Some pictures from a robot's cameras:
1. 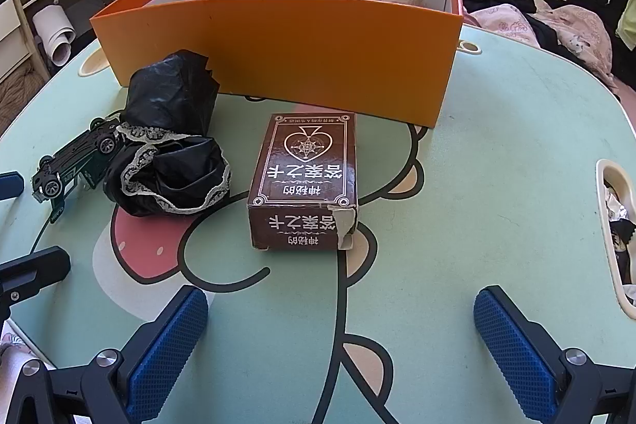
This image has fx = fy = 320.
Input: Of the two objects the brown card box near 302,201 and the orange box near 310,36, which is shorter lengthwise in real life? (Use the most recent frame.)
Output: the brown card box
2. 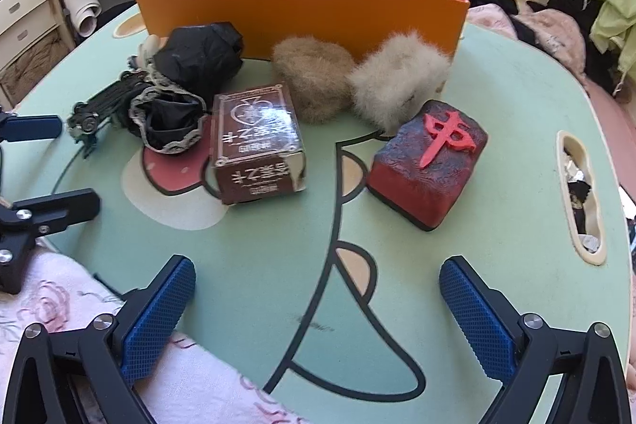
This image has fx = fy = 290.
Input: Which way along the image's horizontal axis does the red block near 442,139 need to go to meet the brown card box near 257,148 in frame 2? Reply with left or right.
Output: left
